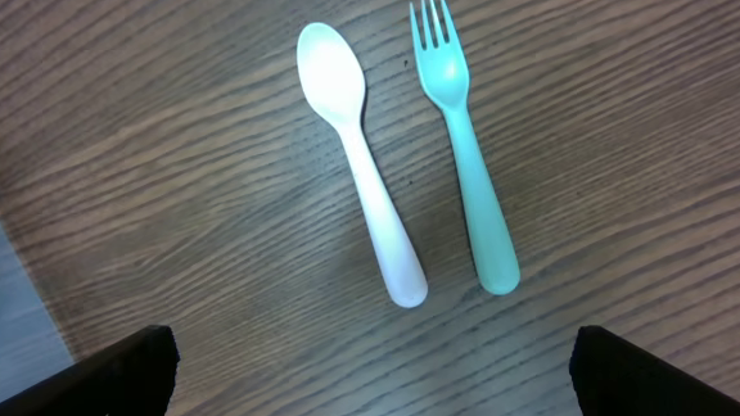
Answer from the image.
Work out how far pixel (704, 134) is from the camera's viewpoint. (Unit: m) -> 0.216 m
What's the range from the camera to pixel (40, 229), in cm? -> 24.9 cm
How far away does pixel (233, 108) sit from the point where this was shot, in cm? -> 23.2 cm
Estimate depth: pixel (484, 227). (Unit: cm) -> 22.2 cm
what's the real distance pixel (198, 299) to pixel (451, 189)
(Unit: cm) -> 16.1 cm
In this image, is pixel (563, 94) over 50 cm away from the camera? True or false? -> false
